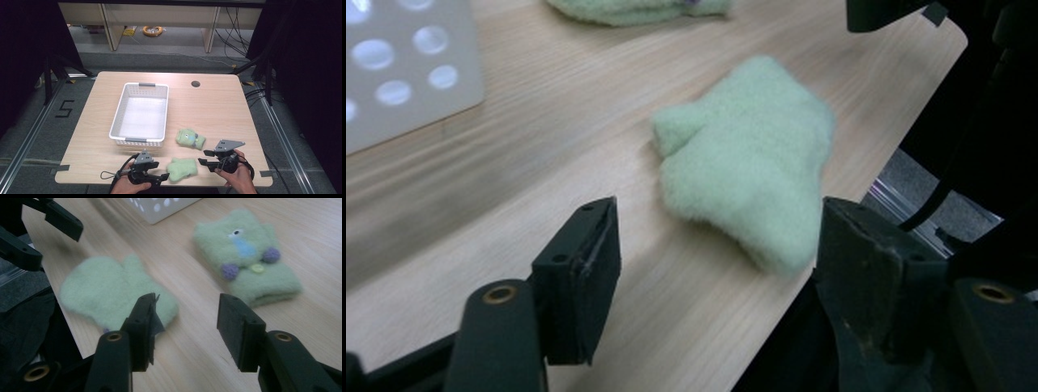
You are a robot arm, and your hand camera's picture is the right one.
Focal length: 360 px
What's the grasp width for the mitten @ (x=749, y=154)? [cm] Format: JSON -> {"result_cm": 7.6}
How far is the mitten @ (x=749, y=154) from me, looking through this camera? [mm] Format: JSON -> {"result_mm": 144}
